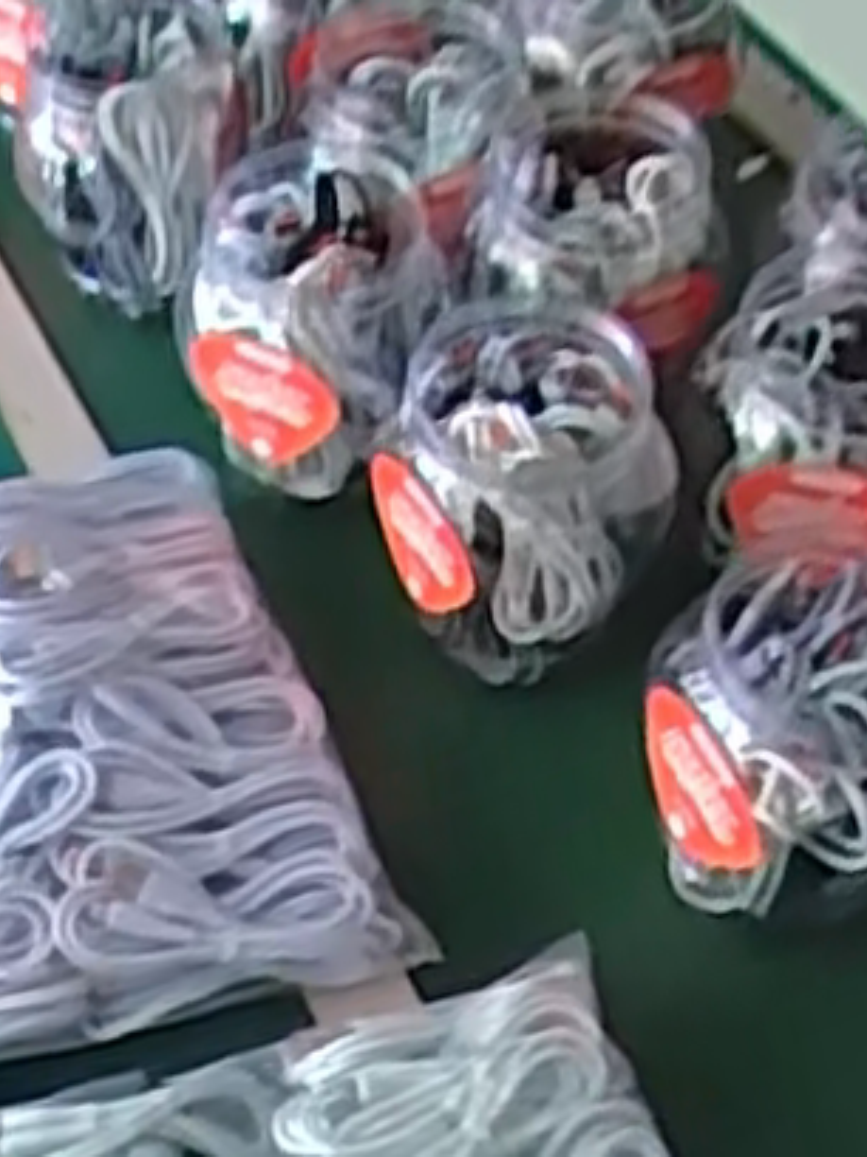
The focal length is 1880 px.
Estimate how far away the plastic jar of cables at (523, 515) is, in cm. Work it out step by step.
Endpoints: (518, 299), (518, 685)
Physical size ≈ 15.8 cm
Size in the image = 685 - 299 = 386 px
Distance from the camera = focal length · physical size / size in the image = 1880 · 15.8 / 386 = 77.0 cm
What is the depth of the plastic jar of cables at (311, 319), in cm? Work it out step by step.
Endpoints: (372, 153), (230, 462)
Physical size ≈ 15.1 cm
Size in the image = √((372 - 230)² + (462 - 153)²) = 340 px
Distance from the camera = focal length · physical size / size in the image = 1880 · 15.1 / 340 = 83.5 cm
